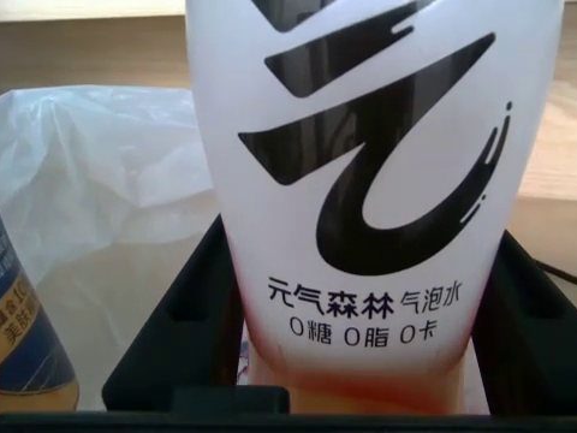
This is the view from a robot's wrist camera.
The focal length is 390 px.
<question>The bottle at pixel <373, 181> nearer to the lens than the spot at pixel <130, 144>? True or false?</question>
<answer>true</answer>
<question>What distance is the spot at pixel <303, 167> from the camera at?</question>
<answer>roughly 61 millimeters</answer>
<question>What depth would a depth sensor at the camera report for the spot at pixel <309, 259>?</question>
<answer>roughly 69 millimeters</answer>
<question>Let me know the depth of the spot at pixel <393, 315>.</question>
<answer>roughly 72 millimeters</answer>
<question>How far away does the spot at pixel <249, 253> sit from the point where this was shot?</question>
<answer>roughly 76 millimeters</answer>
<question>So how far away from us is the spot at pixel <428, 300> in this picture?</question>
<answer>roughly 71 millimeters</answer>
